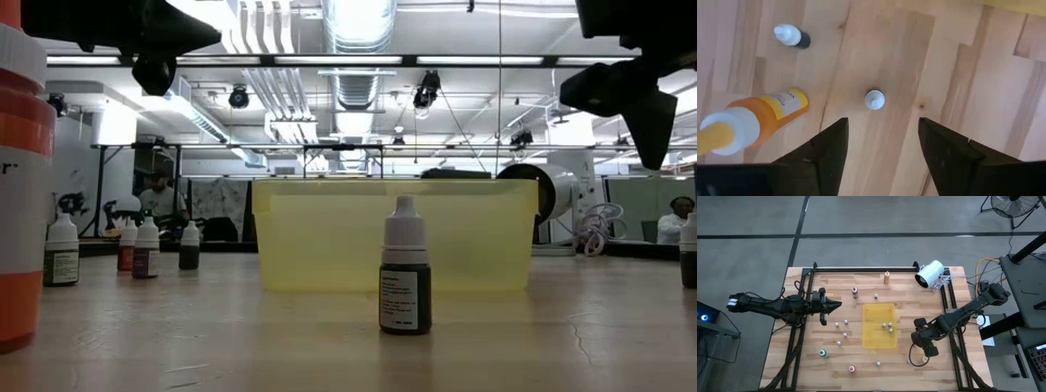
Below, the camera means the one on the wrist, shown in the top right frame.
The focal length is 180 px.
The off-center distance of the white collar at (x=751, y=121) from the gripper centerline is 0.079 metres left.
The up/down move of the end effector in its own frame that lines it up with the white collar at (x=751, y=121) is 0.007 metres up.
